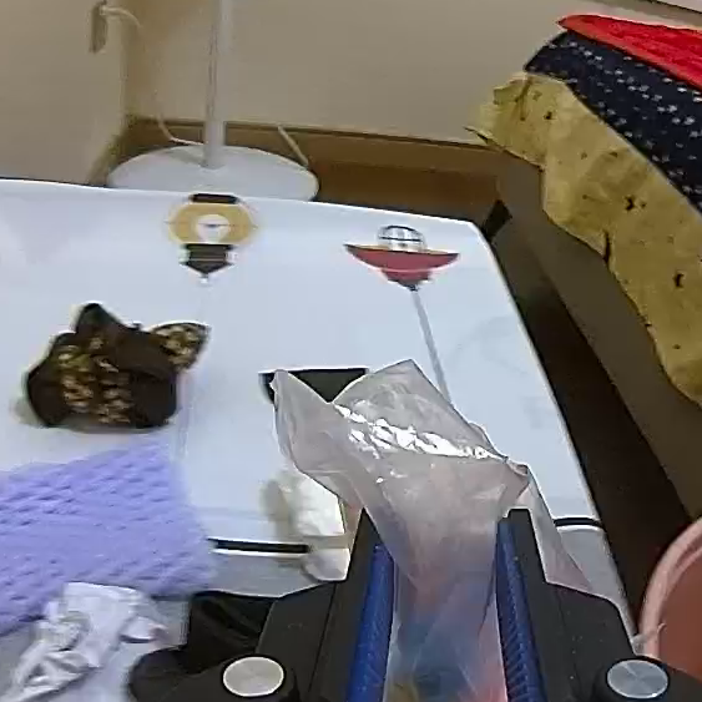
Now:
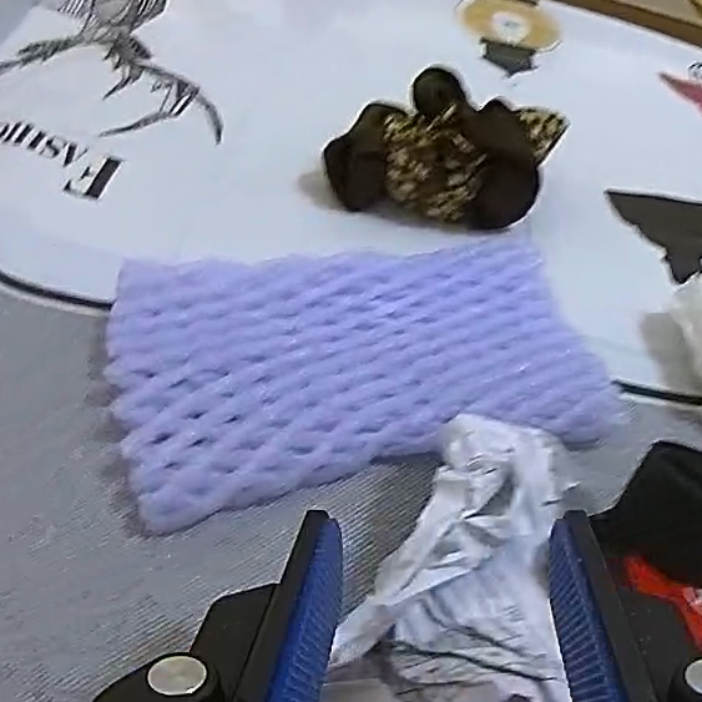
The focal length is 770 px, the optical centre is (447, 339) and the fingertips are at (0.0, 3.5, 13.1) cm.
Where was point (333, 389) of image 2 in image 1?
out of view
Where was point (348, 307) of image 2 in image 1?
[18, 508]
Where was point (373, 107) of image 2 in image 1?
[59, 339]
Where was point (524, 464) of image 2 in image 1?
[95, 615]
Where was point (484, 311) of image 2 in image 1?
[115, 500]
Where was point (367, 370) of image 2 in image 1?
[22, 555]
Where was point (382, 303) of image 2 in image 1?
[42, 503]
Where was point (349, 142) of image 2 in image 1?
[38, 372]
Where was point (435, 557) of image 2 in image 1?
[29, 679]
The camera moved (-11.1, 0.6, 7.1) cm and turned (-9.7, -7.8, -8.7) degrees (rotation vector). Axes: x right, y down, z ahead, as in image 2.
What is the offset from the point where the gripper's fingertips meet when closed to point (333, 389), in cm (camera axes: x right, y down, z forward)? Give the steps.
In image 1: out of view, so can't triangulate
Depth ≈ 20.4 cm
Right of the camera = (x - centre x) × depth / focal length = (333 - 447) × 20.4 / 770 = -3.0 cm
Down from the camera = (y - centre y) × depth / focal length = (389 - 339) × 20.4 / 770 = 1.3 cm
From the fingertips = (right, down, depth) - fingertips = (-3.0, 1.3, 20.4) - (0.0, 3.5, 13.1) = (-3.0, -2.2, 7.3) cm
Between the fingers? no
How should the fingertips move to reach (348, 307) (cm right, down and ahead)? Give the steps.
In image 1: (18, 508)
Lens distortion: too large to triangulate
Depth ≈ 22.9 cm
Right of the camera = (x - centre x) × depth / focal length = (348 - 447) × 22.9 / 770 = -2.9 cm
Down from the camera = (y - centre y) × depth / focal length = (307 - 339) × 22.9 / 770 = -1.0 cm
From the fingertips = (right, down, depth) - fingertips = (-2.9, -1.0, 22.9) - (0.0, 3.5, 13.1) = (-2.9, -4.5, 9.8) cm
Between the fingers? no
